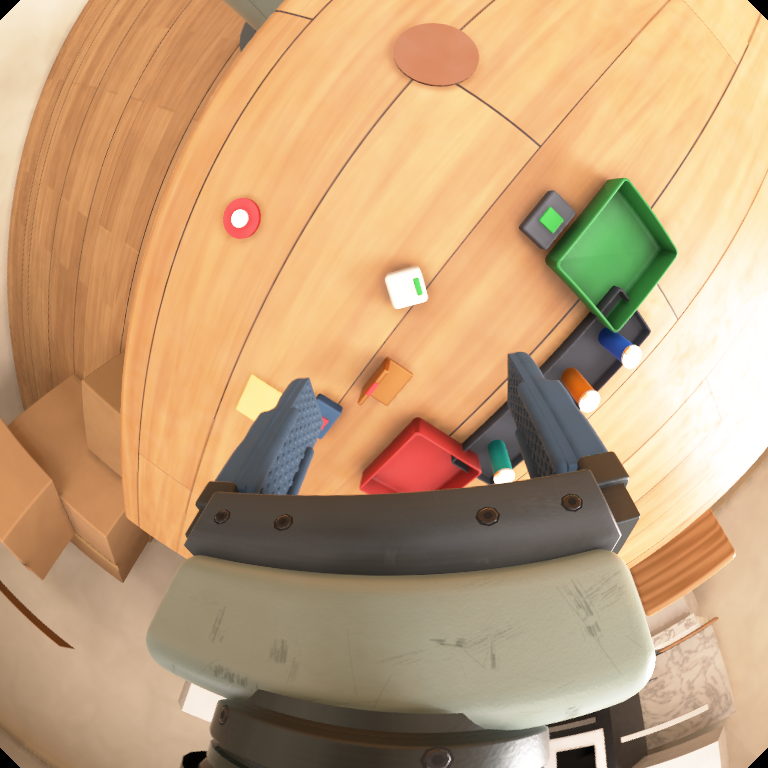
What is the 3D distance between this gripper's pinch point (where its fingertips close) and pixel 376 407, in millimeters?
240

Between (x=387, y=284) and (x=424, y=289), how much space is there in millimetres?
36

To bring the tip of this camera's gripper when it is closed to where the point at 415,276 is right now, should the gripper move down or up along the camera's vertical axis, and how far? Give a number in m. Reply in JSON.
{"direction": "up", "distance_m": 0.105}

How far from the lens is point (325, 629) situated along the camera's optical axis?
1.58 inches

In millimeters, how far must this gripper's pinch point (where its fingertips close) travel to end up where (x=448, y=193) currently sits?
223

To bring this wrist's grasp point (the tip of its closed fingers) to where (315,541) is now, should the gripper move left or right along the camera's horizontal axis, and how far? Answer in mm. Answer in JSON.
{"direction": "left", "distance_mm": 26}

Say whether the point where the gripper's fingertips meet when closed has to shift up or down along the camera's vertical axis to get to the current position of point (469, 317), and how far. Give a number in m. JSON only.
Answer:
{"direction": "up", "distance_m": 0.073}

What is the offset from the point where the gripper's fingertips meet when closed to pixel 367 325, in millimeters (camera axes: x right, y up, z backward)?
(-30, 66, -187)

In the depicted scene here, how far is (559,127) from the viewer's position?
21.1 centimetres

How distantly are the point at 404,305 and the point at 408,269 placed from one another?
0.036m

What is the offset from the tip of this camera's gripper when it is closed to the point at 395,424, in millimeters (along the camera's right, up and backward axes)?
(2, -48, -248)

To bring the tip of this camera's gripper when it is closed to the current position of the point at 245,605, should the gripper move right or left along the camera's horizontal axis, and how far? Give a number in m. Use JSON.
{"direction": "left", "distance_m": 0.038}

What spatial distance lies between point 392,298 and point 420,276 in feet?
0.115

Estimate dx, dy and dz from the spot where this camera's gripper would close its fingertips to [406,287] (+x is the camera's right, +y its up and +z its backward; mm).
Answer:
(9, 96, -143)

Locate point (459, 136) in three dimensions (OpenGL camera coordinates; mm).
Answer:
(72, 236, -234)

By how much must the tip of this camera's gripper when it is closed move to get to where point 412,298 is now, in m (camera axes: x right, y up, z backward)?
(0.015, 0.086, -0.148)

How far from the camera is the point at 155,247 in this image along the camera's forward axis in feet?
1.012

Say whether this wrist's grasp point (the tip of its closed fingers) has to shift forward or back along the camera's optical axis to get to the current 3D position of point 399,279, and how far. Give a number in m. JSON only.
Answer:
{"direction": "forward", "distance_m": 0.140}

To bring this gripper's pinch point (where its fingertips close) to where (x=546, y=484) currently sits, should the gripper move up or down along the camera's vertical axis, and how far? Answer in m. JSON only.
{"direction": "down", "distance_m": 0.018}

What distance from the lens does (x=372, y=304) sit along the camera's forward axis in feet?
1.077
